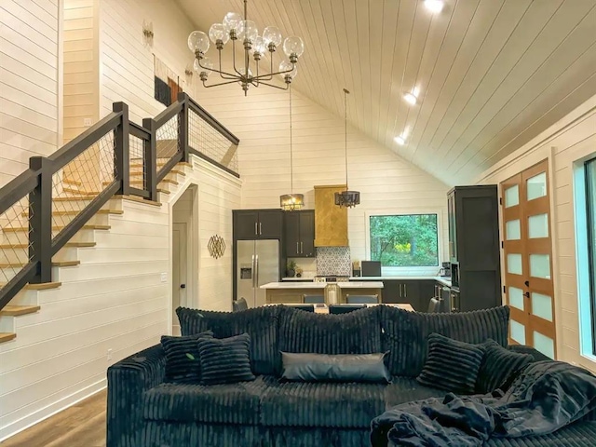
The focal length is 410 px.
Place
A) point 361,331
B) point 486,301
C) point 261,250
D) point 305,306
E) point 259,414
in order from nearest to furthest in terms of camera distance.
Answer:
1. point 259,414
2. point 361,331
3. point 305,306
4. point 486,301
5. point 261,250

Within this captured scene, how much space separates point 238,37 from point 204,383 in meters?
2.94

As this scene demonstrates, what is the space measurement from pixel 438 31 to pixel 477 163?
3.14 meters

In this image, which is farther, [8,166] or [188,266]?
[188,266]

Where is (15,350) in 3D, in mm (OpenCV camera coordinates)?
(-2220, 998, 3256)

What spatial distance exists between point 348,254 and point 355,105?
3073mm

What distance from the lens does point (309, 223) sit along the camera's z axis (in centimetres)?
856

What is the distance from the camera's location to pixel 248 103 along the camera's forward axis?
29.9 ft

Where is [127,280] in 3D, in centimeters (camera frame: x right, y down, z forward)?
(-196, 66, 475)

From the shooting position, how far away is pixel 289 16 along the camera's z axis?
531 centimetres

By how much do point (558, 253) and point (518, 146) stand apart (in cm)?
146

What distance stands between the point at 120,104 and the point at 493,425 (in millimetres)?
4512

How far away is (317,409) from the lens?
260cm

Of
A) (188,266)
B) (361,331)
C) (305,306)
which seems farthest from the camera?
(188,266)

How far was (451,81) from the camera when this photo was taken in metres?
3.96

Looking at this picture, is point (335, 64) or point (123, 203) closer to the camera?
point (123, 203)

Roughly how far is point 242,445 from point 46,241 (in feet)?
7.83

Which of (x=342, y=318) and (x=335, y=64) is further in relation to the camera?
(x=335, y=64)

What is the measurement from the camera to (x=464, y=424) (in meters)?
1.82

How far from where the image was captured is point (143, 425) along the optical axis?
108 inches

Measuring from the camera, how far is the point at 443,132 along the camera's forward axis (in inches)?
214

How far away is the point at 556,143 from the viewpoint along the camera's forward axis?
12.0 ft

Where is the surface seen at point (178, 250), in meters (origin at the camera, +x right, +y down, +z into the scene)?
(-2.03, 0.47, 7.04)
